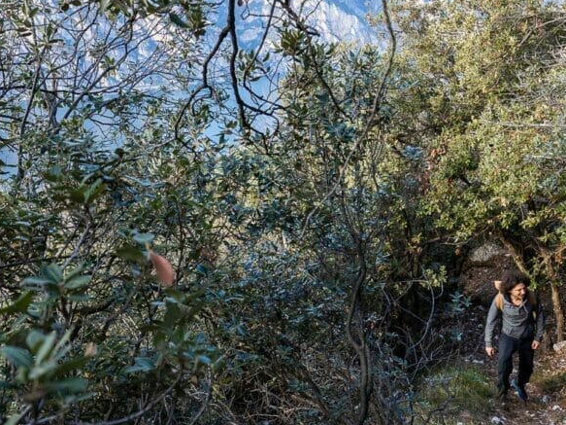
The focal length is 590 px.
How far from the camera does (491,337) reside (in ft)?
26.0

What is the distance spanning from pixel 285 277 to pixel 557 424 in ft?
15.4

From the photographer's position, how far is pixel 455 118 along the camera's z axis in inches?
443

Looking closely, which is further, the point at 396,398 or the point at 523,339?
the point at 523,339

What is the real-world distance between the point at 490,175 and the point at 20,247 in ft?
28.4

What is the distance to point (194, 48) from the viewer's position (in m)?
5.16

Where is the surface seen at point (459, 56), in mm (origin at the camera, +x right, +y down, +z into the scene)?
(2960, -2680, 10913)

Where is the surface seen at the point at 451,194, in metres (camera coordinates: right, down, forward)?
(2.90, -0.32, 11.11)

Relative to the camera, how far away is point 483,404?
24.5ft

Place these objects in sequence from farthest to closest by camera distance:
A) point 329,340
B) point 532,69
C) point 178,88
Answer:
point 532,69, point 178,88, point 329,340

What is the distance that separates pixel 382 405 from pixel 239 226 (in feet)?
5.07

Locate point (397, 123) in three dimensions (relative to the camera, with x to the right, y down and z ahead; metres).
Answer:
(1.66, -1.33, 9.33)

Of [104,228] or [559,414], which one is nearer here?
[104,228]

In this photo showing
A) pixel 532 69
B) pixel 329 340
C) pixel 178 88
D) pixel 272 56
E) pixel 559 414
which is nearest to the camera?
pixel 272 56

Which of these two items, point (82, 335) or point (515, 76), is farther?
point (515, 76)

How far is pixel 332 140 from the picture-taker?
3554 millimetres

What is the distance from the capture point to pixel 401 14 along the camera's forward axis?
12.4 meters

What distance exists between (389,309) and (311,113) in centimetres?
230

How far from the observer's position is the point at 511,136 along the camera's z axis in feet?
30.9

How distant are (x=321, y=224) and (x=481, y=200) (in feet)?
23.6

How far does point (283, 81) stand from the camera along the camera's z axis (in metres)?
3.27

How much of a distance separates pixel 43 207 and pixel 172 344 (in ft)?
4.84

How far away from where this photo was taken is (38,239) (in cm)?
233
